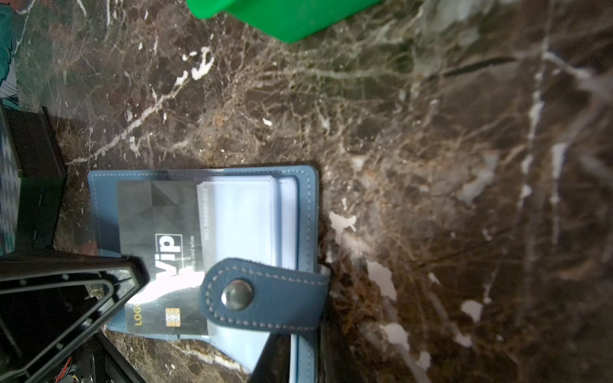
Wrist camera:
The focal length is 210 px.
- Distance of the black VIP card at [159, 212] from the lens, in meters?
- 0.119m.
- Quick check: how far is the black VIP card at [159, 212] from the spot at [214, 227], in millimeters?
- 35mm.
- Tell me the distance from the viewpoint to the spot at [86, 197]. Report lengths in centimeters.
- 24.7cm.
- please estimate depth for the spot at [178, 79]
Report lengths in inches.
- 5.5in.
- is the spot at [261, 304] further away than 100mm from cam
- No.
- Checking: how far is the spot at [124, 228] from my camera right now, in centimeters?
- 12.2cm.
